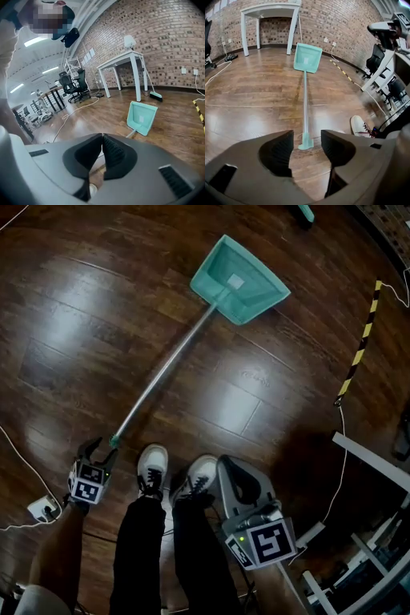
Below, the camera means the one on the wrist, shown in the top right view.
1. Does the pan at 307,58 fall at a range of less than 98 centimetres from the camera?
yes
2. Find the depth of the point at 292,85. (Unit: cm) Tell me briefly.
The point at 292,85 sits 39.5 centimetres from the camera.
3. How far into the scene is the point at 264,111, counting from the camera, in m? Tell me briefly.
The distance from the camera to the point at 264,111 is 0.251 metres.
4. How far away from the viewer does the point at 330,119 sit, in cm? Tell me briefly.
Seen from the camera, the point at 330,119 lies at a depth of 32.6 centimetres.
